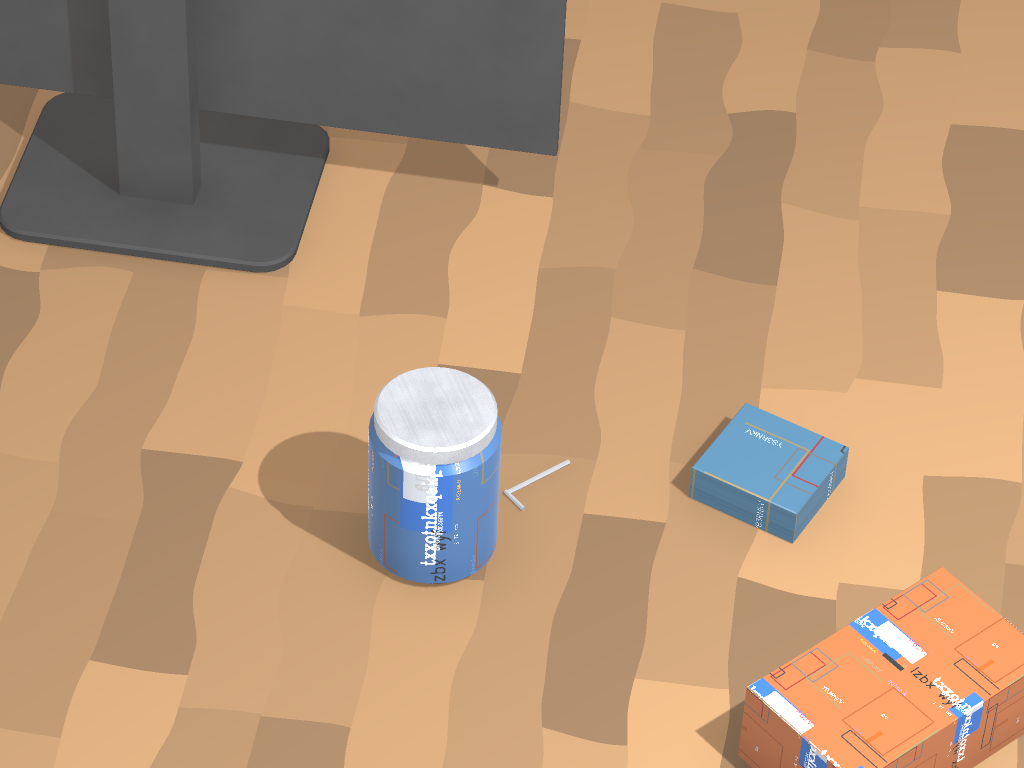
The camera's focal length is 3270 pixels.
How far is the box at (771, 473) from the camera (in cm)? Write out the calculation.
Physical size ≈ 8.5 cm
Endpoints: (710, 446), (827, 498)
Size in the image = √((827 − 710)² + (498 − 446)²) = 128 px
Depth = focal length × physical size ÷ size in the image = 3270 × 8.5 ÷ 128 = 217.1 cm
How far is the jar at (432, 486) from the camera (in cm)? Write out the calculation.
Physical size ≈ 14.2 cm
Endpoints: (429, 583), (437, 367)
Size in the image = √((437 − 429)² + (583 − 367)²) = 216 px
Depth = focal length × physical size ÷ size in the image = 3270 × 14.2 ÷ 216 = 215.0 cm
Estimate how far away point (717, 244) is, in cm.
239.0
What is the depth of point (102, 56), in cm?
233.9
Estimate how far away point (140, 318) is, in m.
2.309
